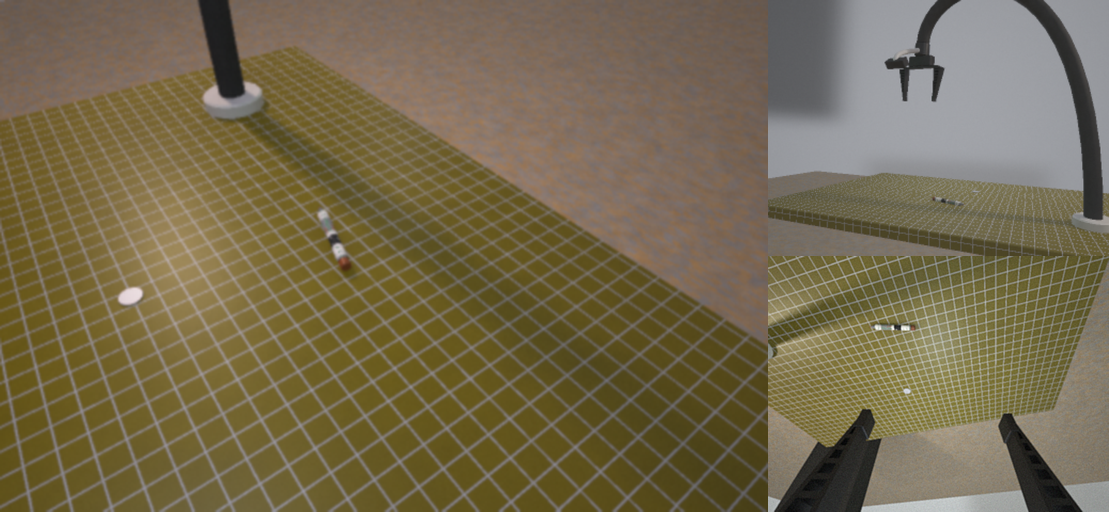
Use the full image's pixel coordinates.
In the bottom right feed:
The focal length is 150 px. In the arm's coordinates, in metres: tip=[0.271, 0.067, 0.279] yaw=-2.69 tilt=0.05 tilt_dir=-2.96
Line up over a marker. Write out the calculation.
Marker: at (894, 327)
Spot straight below the gripper: (934, 314)
Offset right in the picture ~ -0.095 m
Offset up in the picture ~ -0.027 m
Picture right, in the arm's axes = (cos(yaw), sin(yaw)) = (cos(-2.69), sin(-2.69)) = (-0.900, -0.436)
Picture up, in the arm's axes = (-sin(yaw), cos(yaw)) = (0.436, -0.900)
Move = offset right * picture right + offset up * picture up = -0.095 * (-0.900, -0.436) + (-0.027) * (0.436, -0.900) = (0.074, 0.066) m
New position = tip + move = (0.271, 0.067) + (0.074, 0.066) = (0.345, 0.133) m
Distance to move = sqrt(0.074**2 + 0.066**2) = 0.099 m
Lined up before moving (within 0.02 m)? 0.099 >= 0.02, so no
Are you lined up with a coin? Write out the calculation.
Coin: at (906, 390)
Spot straight below the gripper: (934, 314)
Offset right in the picture ~ -0.089 m
Offset up in the picture ~ -0.238 m
Picture right, in the arm's axes = (cos(yaw), sin(yaw)) = (cos(-2.69), sin(-2.69)) = (-0.900, -0.436)
Picture up, in the arm's axes = (-sin(yaw), cos(yaw)) = (0.436, -0.900)
Move = offset right * picture right + offset up * picture up = -0.089 * (-0.900, -0.436) + (-0.238) * (0.436, -0.900) = (-0.024, 0.253) m
New position = tip + move = (0.271, 0.067) + (-0.024, 0.253) = (0.247, 0.320) m
Distance to move = sqrt((-0.024)**2 + 0.253**2) = 0.254 m
Lined up (within 0.02 m)? 0.254 >= 0.02, so no
